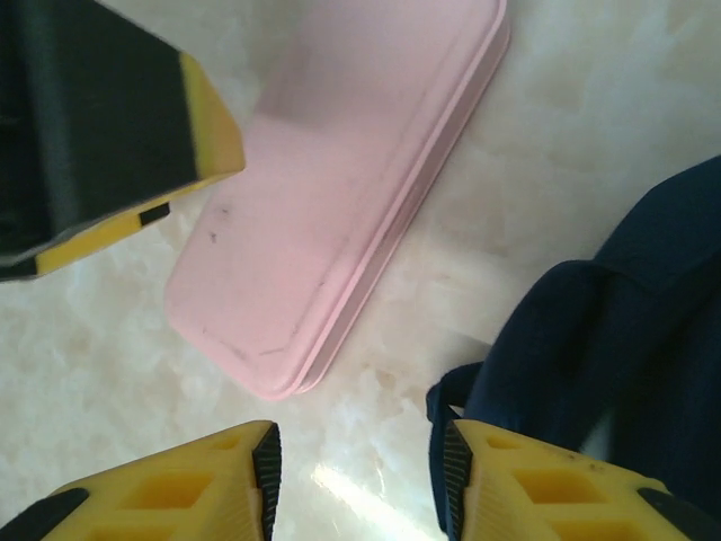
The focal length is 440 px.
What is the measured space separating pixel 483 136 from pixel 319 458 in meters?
0.167

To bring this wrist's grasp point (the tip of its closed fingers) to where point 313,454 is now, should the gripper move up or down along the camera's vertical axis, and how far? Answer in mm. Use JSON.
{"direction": "down", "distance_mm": 51}

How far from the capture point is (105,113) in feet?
0.338

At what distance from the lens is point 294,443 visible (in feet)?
0.713

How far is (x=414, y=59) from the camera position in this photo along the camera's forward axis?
7.07 inches

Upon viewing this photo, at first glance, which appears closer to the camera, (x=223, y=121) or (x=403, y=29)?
(x=223, y=121)

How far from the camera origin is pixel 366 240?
0.598 ft

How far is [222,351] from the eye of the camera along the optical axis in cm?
20.4

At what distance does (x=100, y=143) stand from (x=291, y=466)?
0.562 feet

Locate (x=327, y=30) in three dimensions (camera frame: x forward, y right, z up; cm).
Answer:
(19.5, -1.5, 10.8)

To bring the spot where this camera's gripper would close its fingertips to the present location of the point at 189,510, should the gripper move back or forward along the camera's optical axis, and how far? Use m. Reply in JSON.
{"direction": "back", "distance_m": 0.034}

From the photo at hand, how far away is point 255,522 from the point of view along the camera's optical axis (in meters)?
0.080

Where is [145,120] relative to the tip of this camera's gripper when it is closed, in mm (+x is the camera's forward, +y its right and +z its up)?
(17, -54, 74)

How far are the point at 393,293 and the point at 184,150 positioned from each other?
0.115 m

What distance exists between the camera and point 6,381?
303 millimetres

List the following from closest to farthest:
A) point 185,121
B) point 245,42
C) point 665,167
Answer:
point 185,121
point 665,167
point 245,42

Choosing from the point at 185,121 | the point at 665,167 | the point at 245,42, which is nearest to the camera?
the point at 185,121

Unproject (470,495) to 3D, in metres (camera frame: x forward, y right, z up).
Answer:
(0.079, 0.020, -0.039)

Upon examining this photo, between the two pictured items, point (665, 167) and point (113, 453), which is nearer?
point (665, 167)

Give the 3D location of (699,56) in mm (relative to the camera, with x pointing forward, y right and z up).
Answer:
(168, 129, 83)

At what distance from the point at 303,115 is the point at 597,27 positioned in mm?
128

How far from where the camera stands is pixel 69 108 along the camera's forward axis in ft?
0.320

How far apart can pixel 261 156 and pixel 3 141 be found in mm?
115

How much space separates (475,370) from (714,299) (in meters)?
0.082

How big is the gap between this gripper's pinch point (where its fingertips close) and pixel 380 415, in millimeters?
113

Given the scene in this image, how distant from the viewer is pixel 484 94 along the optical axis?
19.7 cm

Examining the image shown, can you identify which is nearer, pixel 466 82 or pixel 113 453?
pixel 466 82
